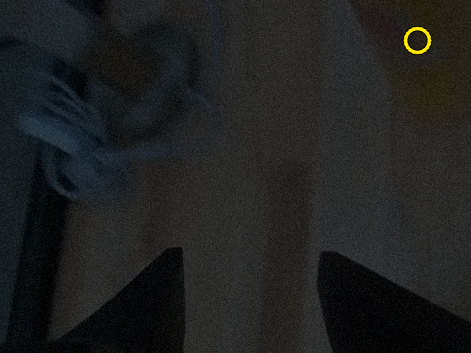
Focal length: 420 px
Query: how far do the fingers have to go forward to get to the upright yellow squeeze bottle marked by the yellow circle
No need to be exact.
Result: 7 centimeters
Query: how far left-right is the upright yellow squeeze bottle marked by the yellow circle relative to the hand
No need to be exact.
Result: right: 6 centimeters
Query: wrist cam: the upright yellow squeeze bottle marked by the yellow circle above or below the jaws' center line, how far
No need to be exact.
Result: up: 6 centimeters
